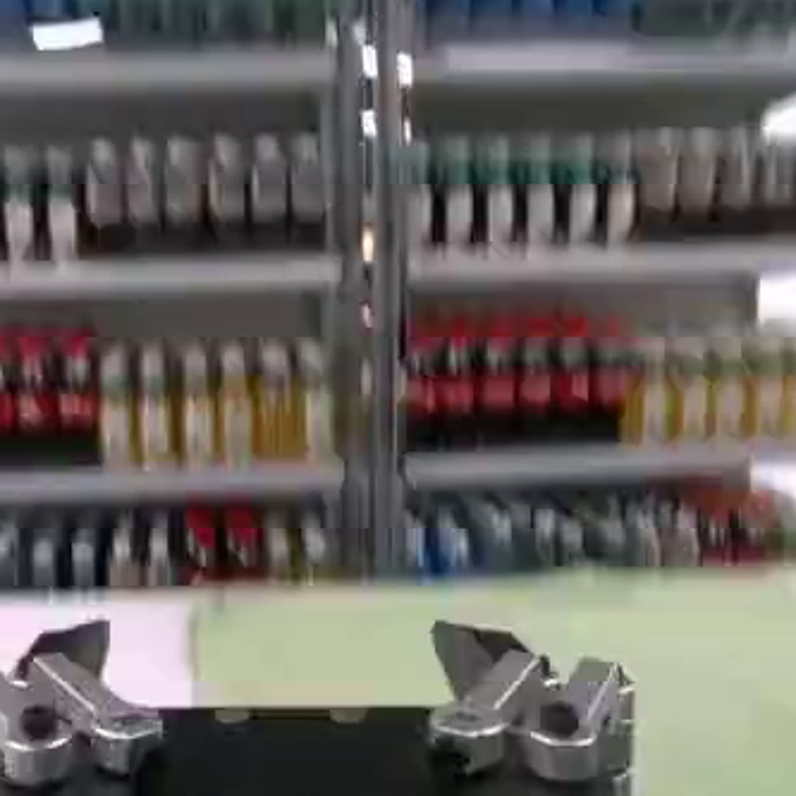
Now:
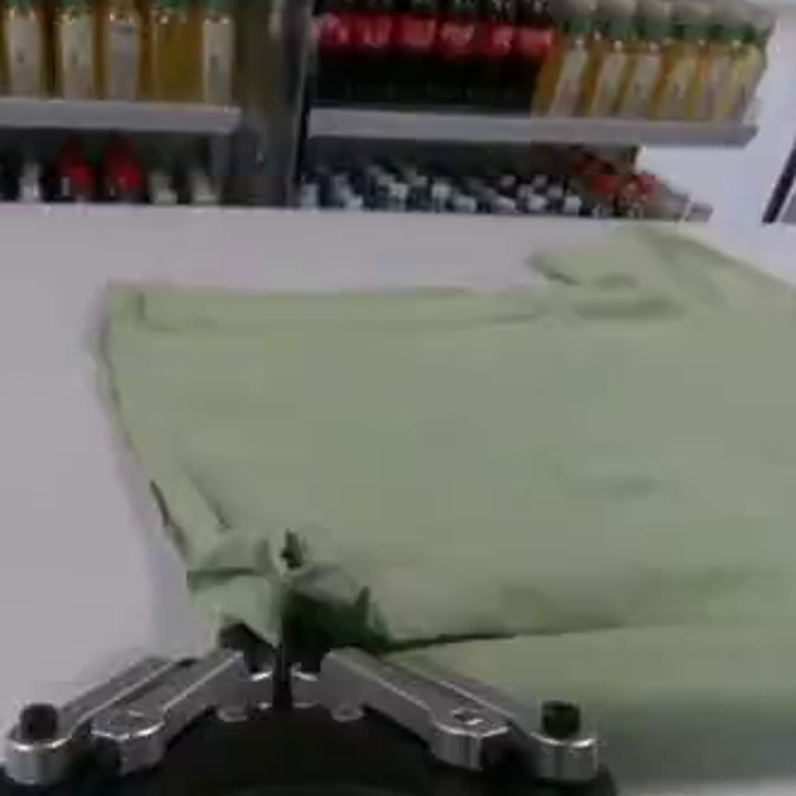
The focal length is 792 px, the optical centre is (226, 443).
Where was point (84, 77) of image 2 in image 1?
[205, 452]
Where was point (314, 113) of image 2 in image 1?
[411, 463]
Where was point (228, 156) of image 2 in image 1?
[339, 503]
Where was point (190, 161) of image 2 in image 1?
[304, 508]
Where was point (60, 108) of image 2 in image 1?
[186, 480]
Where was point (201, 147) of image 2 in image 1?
[314, 496]
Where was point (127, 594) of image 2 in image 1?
out of view
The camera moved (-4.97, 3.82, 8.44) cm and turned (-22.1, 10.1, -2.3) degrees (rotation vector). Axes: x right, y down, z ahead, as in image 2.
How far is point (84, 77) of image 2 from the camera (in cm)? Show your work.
Match in image 1: (205, 452)
Lens distortion: small
Corrected for the turn = (205, 452) rotated by (22.1, -10.1, 2.3) degrees = (61, 124)
Disparity in y = 124 − 77 = 47 px
Pixels from centre = 124 − 443 = -319 px
Depth = (focal length × move down − pixels from centre × move ahead) / disparity = (792 × 3.82 − (-319) × 8.44) / 47 = (3025.44 − (-2692.36)) / 47 = 5717.8 / 47 = 121.7 cm
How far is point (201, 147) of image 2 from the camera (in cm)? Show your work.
Match in image 1: (314, 496)
Lens distortion: small
Corrected for the turn = (314, 496) rotated by (22.1, -10.1, 2.3) degrees = (177, 182)
Disparity in y = 182 − 147 = 35 px
Pixels from centre = 182 − 443 = -261 px
Depth = (focal length × move down − pixels from centre × move ahead) / disparity = (792 × 3.82 − (-261) × 8.44) / 35 = (3025.44 − (-2202.84)) / 35 = 5228.28 / 35 = 149.4 cm
